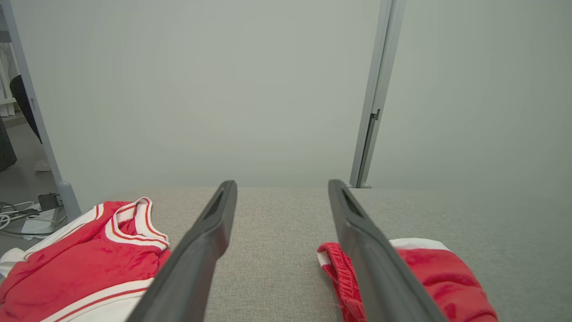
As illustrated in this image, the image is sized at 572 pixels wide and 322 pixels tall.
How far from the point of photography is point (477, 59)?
665 mm

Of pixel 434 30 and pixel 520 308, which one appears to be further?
pixel 434 30

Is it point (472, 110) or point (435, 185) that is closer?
point (472, 110)

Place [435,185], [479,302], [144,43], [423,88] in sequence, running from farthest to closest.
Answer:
[435,185] → [423,88] → [144,43] → [479,302]

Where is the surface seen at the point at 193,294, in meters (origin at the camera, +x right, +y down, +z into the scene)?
(-0.024, 0.035, 0.062)

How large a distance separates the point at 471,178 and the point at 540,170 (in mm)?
278

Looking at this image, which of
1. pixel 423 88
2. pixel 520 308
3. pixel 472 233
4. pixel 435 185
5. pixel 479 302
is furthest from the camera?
pixel 435 185

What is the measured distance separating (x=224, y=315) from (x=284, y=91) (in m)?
0.569

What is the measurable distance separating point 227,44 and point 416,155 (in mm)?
690

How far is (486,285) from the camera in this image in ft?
0.867

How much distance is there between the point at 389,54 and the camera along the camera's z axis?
0.657m

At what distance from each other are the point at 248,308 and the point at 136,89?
65.2 cm

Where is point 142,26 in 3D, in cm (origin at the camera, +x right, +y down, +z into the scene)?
(-36.9, -34.4, 57.6)

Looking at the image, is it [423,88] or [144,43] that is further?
[423,88]

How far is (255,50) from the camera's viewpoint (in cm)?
62.3

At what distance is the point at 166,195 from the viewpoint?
17.89 inches

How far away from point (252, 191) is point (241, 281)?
22.1cm

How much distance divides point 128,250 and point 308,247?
0.719ft

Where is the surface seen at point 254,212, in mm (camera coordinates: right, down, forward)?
(-53, 88, 394)

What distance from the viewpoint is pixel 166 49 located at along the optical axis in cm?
60.3

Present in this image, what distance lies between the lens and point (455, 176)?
819 millimetres

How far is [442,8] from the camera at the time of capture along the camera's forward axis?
0.611 meters

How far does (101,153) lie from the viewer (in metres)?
0.702
